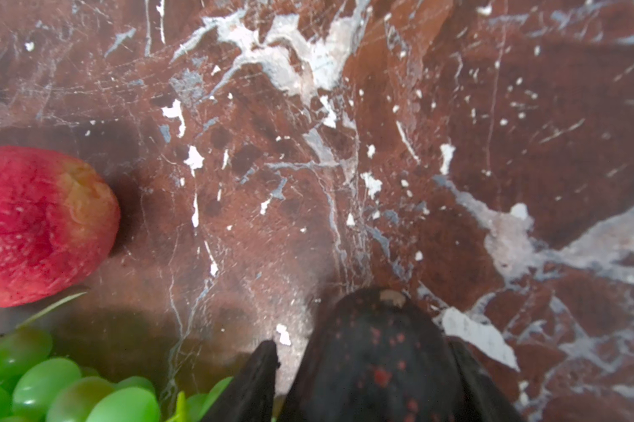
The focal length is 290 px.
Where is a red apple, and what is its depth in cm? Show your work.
Position in the image: (39, 204)
Opposite edges: (40, 149), (40, 298)
Size in the image = 298 − 149 = 149 px
Real size ≈ 5.4 cm
Depth = focal length × real size ÷ size in the image = 290 × 5.4 ÷ 149 = 10.5 cm
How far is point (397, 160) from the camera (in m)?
0.11
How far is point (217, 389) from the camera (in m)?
0.11
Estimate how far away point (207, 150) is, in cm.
12.7
